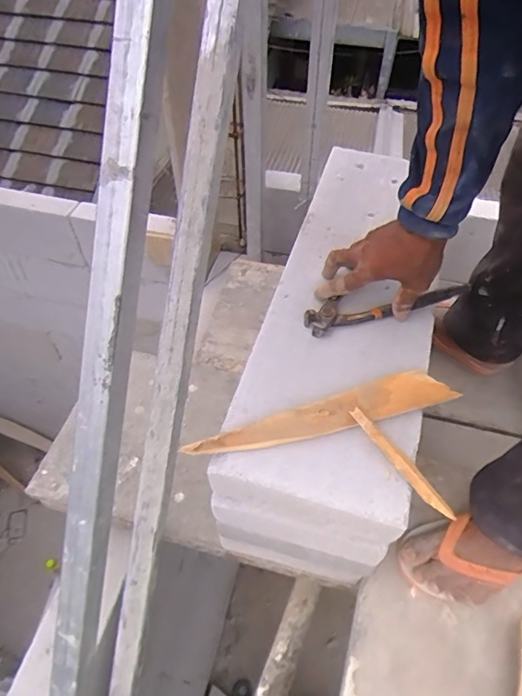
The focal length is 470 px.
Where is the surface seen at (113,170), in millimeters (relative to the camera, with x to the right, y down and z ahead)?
(-130, -157, 417)

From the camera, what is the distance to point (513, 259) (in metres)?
0.68

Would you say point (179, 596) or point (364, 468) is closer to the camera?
point (364, 468)

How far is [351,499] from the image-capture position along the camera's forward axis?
0.45 meters

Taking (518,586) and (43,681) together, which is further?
(43,681)

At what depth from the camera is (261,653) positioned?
97.83 inches

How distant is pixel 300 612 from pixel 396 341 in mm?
438

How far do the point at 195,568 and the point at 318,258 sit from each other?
1.03 meters

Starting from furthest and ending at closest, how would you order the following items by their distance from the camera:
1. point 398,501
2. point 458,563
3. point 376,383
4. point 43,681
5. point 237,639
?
point 237,639 > point 43,681 > point 458,563 > point 376,383 > point 398,501

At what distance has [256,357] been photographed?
1.780 ft

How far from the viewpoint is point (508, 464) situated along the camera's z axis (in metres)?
0.55

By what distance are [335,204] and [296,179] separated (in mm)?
500

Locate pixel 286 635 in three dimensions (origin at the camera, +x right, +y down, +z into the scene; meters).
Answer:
(0.038, 0.417, 0.691)

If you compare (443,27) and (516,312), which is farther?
(516,312)

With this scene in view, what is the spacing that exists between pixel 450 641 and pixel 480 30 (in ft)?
2.13

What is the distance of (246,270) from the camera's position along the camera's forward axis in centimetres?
107.7

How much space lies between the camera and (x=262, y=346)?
0.55m

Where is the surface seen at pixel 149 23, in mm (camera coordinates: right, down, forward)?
(-91, -265, 382)

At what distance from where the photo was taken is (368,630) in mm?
594

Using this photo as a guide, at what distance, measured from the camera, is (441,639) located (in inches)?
23.15

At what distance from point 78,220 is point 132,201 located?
1238mm

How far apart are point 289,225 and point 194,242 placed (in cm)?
80.3

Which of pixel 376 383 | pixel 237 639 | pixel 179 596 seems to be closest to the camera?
pixel 376 383
